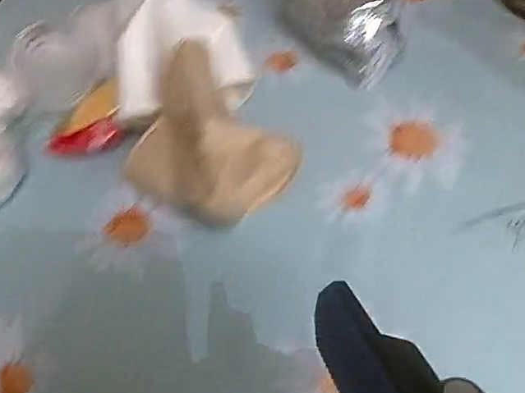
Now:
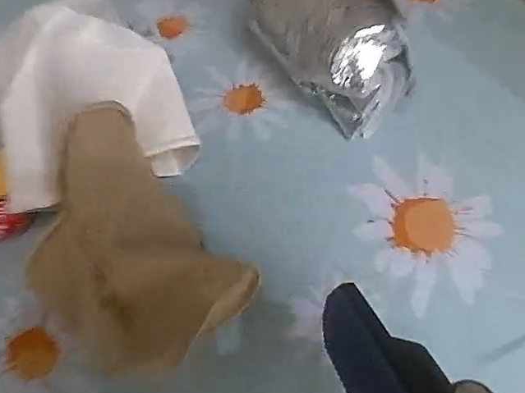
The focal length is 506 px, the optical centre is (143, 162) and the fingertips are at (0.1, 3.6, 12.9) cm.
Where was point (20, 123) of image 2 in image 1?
[133, 55]
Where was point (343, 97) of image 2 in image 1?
[351, 53]
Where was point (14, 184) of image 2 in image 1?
[126, 100]
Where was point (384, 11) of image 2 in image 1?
out of view
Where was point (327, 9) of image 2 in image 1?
out of view
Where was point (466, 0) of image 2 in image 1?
out of view
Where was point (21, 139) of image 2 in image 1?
[134, 67]
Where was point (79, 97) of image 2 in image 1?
[177, 39]
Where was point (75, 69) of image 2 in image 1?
[174, 20]
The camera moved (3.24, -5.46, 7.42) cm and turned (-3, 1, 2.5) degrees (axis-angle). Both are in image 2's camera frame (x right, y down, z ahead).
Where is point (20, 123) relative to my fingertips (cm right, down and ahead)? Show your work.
Match in image 1: (133, 55)
Lens distortion: small
With the camera's turn undone = (133, 55) rotated by (3, -1, -2.5) degrees = (119, 28)
Disparity in x = 119 - 20 = 99 px
Pixels from centre = 119 - 143 = -24 px
Depth = (focal length × move right - pixels from centre × move ahead) / disparity = (506 × 3.24 - (-24) × 7.42) / 99 = (1639.44 - (-178.08)) / 99 = 1817.52 / 99 = 18.4 cm
Right of the camera ≈ -4.6 cm
Down from the camera ≈ -1.5 cm
From the fingertips = (right, down, depth) - fingertips = (-4.6, -1.5, 18.4) - (0.1, 3.6, 12.9) = (-4.7, -5.1, 5.5) cm
Would the fingertips close on that exact spot? no
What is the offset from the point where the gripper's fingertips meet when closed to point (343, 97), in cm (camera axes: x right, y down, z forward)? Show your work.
Match in image 1: (351, 53)
Lens distortion: too large to triangulate
Estimated depth ≈ 19.4 cm
Right of the camera ≈ 8.1 cm
Down from the camera ≈ -2.7 cm
From the fingertips = (right, down, depth) - fingertips = (8.1, -2.7, 19.4) - (0.1, 3.6, 12.9) = (8.0, -6.3, 6.5) cm
Would the fingertips close on that exact spot? no
